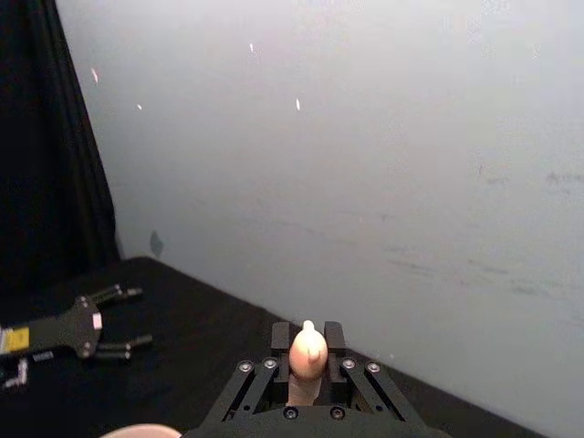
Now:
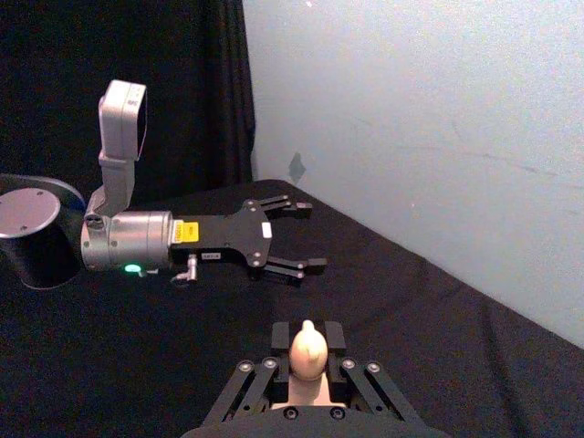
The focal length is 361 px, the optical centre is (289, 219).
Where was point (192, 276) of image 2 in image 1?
[23, 380]
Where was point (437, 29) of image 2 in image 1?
[232, 132]
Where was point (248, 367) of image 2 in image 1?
on the gripper
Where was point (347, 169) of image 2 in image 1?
[195, 241]
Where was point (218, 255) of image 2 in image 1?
[50, 354]
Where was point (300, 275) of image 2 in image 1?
[128, 355]
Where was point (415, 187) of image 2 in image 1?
[246, 251]
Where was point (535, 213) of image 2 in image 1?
[321, 261]
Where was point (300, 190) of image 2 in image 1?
[162, 264]
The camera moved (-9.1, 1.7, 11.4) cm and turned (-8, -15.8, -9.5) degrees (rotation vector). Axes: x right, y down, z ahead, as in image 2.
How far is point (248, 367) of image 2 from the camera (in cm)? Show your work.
In image 1: it moves with the camera, so can't triangulate
Estimated depth ≈ 13.2 cm
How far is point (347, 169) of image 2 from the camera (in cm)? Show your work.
In image 1: (195, 241)
Lens distortion: small
Corrected for the turn = (195, 241) rotated by (8, 15.8, 9.5) degrees = (298, 183)
Disparity in x = 298 − 347 = -49 px
Pixels from centre = 298 − 289 = 9 px
Depth = (focal length × move right − pixels from centre × move ahead) / disparity = (361 × (-9.1) − 9 × 11.4) / (-49) = (-3285.1 − 102.6) / (-49) = -3387.7 / (-49) = 69.1 cm
